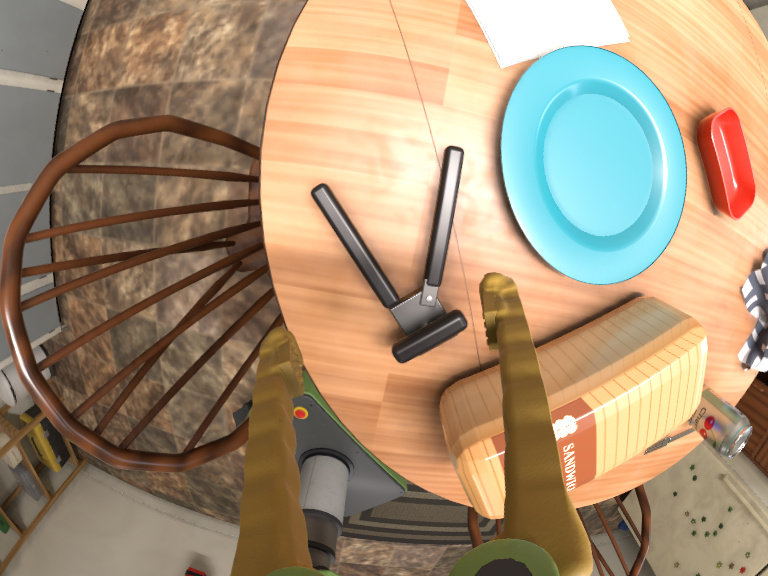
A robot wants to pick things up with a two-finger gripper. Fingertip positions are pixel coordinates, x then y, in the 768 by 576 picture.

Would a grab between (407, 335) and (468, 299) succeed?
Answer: No

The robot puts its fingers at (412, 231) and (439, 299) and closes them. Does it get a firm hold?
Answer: No

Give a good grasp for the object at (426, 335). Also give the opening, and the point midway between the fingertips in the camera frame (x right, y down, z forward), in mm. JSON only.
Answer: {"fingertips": [[390, 352], [459, 292]], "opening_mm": 83, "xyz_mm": [36, 32, 295]}

